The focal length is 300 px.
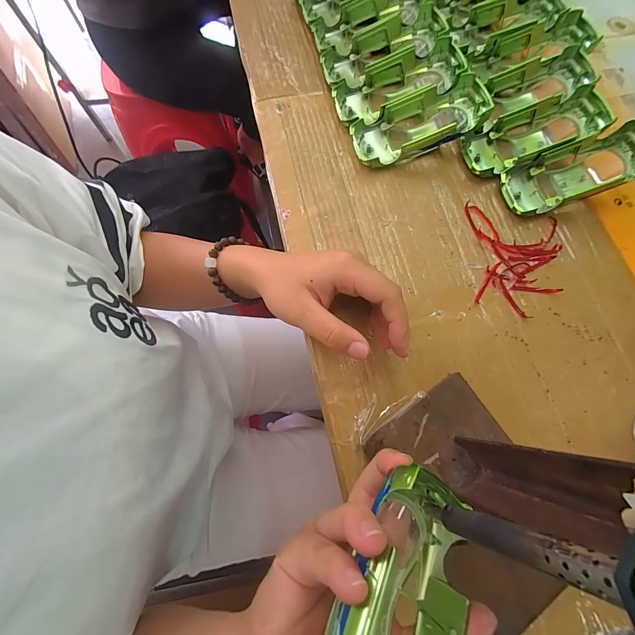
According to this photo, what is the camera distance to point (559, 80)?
0.33 meters

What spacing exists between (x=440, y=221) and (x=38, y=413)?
33.4 cm

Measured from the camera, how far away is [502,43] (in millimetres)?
340

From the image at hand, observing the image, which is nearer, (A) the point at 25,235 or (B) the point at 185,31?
(A) the point at 25,235

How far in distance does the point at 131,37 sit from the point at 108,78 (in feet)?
0.57

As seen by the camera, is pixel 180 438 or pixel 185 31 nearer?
pixel 180 438

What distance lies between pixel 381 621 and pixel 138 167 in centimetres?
74.8

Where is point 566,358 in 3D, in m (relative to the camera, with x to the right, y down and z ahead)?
(0.218, 0.036, 0.264)

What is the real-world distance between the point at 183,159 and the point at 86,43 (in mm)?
1238

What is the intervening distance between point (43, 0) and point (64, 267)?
1758 mm

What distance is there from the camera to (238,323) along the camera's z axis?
0.49m

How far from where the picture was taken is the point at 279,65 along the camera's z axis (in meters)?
0.35

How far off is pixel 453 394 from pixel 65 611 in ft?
0.87

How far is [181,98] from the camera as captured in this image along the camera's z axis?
28.12 inches

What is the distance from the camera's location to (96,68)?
1317 mm

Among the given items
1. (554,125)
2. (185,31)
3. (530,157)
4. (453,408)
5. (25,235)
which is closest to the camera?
(25,235)

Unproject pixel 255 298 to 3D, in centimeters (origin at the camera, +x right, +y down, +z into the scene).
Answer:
(-6.1, -1.9, 29.8)

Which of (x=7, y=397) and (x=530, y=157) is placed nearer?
(x=7, y=397)

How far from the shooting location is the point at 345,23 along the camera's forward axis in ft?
1.17

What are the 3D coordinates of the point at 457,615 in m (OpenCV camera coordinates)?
(0.062, 0.133, 0.135)

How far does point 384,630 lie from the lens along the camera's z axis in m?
0.14

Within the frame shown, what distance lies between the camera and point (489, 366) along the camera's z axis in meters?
0.26

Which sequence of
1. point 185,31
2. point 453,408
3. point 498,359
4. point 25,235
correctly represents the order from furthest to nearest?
point 185,31
point 498,359
point 453,408
point 25,235
